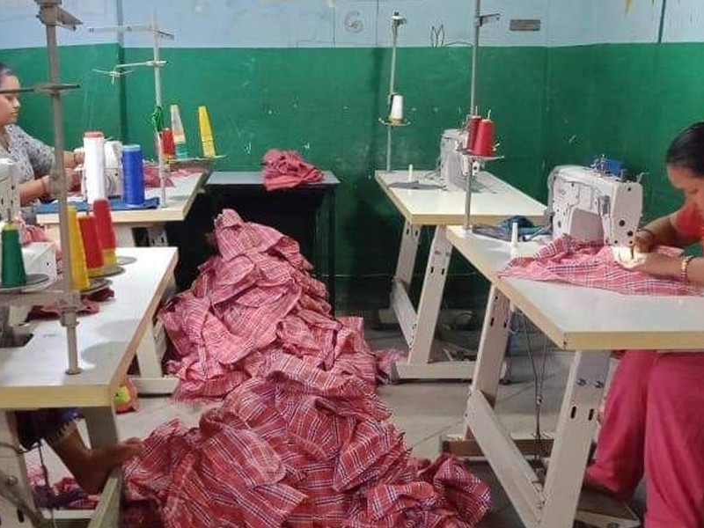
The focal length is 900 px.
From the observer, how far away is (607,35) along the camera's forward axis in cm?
410

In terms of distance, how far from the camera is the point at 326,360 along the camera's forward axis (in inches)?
132

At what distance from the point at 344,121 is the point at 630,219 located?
2.44m

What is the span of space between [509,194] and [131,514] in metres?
1.99

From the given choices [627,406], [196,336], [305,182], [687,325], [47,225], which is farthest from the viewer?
[305,182]

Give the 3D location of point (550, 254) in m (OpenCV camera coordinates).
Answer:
(0.49, -0.02, 2.29)

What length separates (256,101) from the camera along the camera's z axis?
449 cm

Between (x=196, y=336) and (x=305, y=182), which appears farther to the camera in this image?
(x=305, y=182)

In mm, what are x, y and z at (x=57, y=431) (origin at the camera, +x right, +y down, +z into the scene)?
(-686, 392, 2063)

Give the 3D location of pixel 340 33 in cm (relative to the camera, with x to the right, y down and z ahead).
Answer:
(-6, -113, 445)

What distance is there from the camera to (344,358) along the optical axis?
135 inches

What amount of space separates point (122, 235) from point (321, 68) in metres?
1.72

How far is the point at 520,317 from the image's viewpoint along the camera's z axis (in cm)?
406

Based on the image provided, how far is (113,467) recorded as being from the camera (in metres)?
2.09

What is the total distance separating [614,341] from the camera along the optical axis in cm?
175

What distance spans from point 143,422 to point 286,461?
98 centimetres

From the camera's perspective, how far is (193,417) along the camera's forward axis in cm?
319

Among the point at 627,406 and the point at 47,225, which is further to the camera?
the point at 47,225

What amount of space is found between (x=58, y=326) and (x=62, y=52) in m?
2.89

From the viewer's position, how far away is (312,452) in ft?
7.90

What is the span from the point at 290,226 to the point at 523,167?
1.22 metres

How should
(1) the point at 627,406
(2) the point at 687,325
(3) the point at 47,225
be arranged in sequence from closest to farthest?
(2) the point at 687,325
(1) the point at 627,406
(3) the point at 47,225
